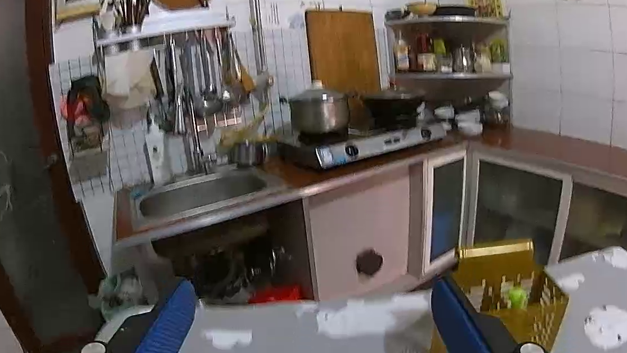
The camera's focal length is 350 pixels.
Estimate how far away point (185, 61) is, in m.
1.320
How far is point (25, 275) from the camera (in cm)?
119.8
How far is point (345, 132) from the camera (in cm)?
142.6
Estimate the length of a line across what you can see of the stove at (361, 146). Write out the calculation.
True size ~ 63.8 cm
Edges: (279, 151), (425, 143)
Size in pixels = sqrt((425 - 279)**2 + (151 - 143)**2) = 146 px
